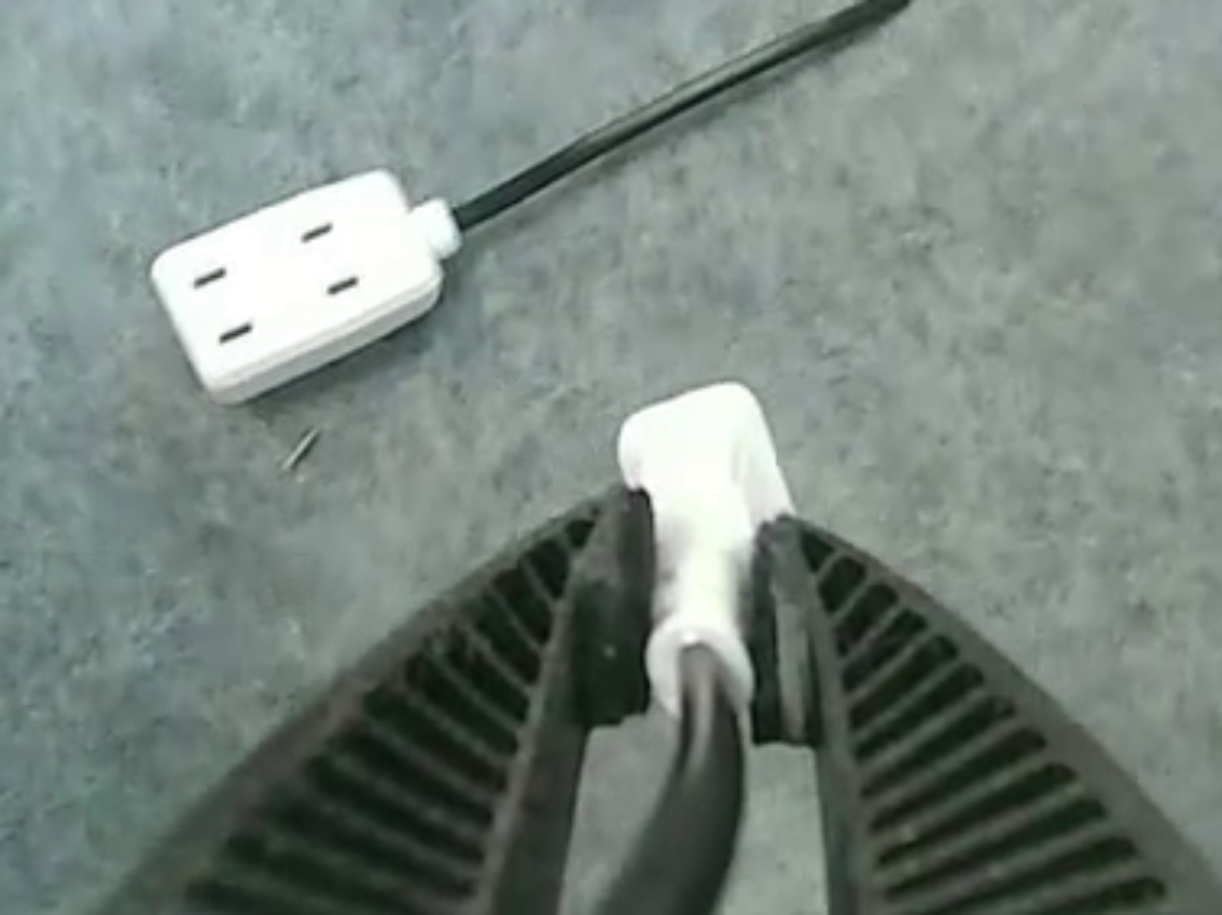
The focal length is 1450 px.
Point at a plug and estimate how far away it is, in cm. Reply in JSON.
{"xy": [269, 295], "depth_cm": 28.3}
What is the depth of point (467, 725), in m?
0.10
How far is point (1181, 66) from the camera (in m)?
0.38
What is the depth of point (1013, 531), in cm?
32.9
